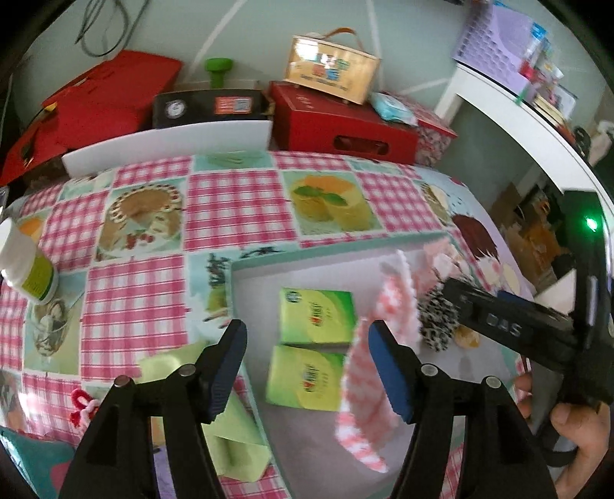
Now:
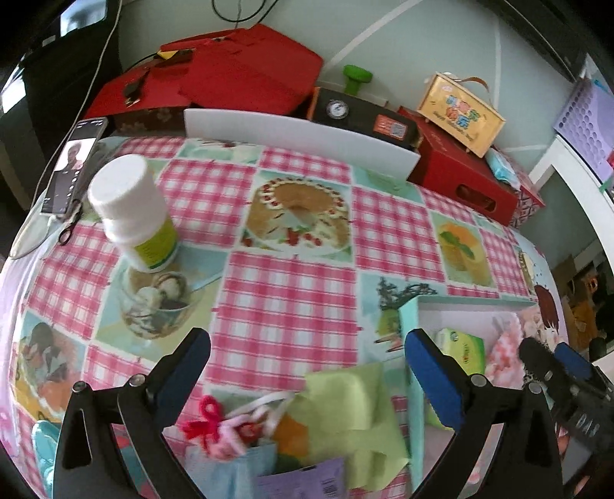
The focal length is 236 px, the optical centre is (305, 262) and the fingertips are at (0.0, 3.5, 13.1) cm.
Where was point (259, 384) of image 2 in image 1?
[113, 375]
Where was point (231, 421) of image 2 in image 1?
[87, 408]
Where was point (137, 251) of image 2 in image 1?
[25, 289]
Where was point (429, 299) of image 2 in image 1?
[255, 262]
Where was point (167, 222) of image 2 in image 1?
[39, 259]
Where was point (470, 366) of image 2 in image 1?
[325, 327]
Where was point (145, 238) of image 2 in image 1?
[25, 277]
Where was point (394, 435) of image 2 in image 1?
[238, 418]
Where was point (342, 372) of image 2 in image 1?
[166, 355]
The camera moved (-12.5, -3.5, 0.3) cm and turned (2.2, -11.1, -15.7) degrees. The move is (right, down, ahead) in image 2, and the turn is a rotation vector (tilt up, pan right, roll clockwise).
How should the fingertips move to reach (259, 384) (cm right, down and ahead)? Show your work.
Same point in image 1: (113, 375)
Lens distortion: too large to triangulate
Depth by eye ~ 16.2 cm
Right of the camera ~ -3.6 cm
Down from the camera ~ 9.4 cm
From the fingertips = (right, down, depth) - fingertips = (-3.6, 9.4, 16.2) - (0.0, 3.5, 13.1) = (-3.6, 5.9, 3.1) cm
Between the fingers? no
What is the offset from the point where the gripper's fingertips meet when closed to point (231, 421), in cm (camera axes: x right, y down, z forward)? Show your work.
Same point in image 1: (87, 408)
Lens distortion: too large to triangulate
Depth by eye ~ 12.2 cm
Right of the camera ~ -4.8 cm
Down from the camera ~ 10.3 cm
From the fingertips = (right, down, depth) - fingertips = (-4.8, 10.3, 12.2) - (0.0, 3.5, 13.1) = (-4.8, 6.8, -0.9) cm
Between the fingers? no
